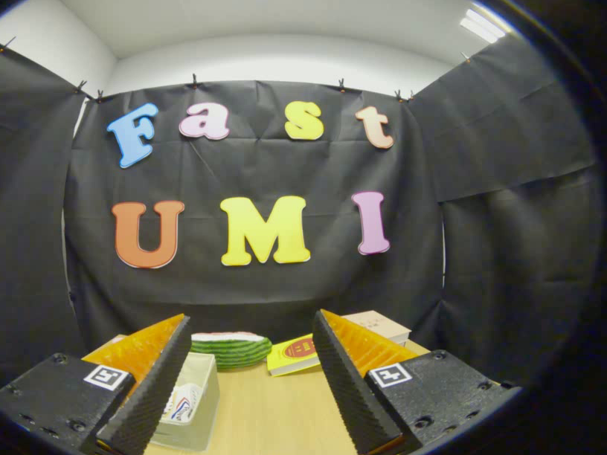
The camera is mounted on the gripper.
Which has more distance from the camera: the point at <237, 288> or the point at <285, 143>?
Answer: The point at <285, 143>
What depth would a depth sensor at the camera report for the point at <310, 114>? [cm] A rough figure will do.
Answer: Approximately 109 centimeters
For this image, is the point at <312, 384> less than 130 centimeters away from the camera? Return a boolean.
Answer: True
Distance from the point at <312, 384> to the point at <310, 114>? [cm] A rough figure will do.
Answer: Approximately 129 centimeters
